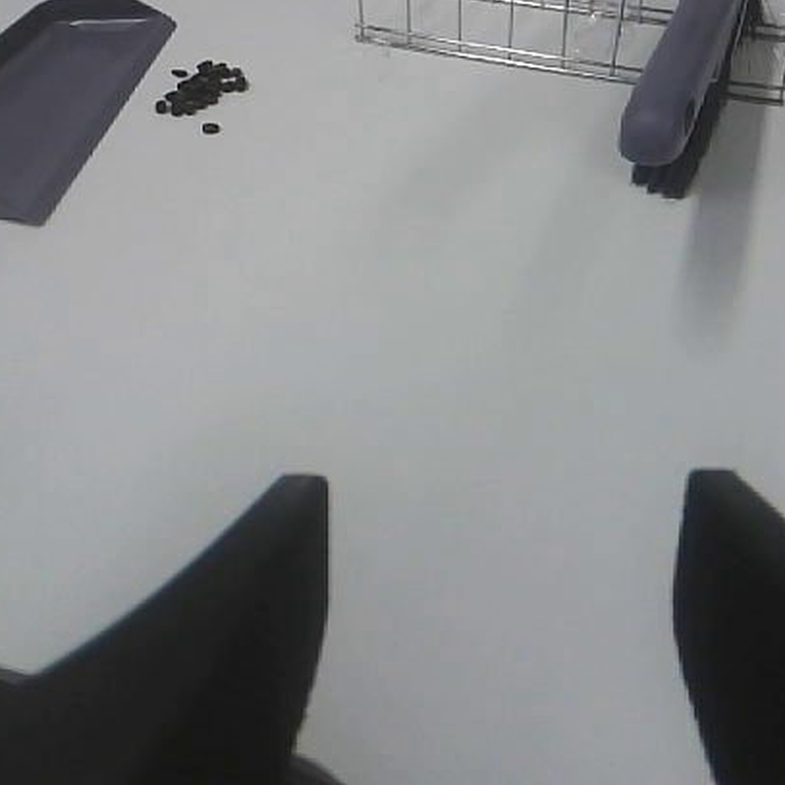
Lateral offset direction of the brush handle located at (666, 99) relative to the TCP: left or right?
Right, judging by the image.
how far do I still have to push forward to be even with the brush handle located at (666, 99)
12.3 in more.
